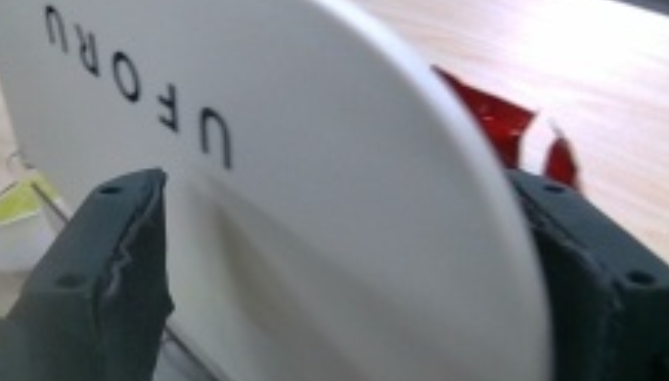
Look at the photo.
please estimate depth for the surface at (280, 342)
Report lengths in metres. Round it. 0.10 m.
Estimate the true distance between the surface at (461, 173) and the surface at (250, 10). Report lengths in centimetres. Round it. 4 cm.
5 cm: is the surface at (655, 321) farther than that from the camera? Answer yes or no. Yes.
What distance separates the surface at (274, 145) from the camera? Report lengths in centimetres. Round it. 9 cm.
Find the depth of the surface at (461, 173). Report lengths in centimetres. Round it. 7 cm.
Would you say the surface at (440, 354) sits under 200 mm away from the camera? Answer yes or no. Yes.
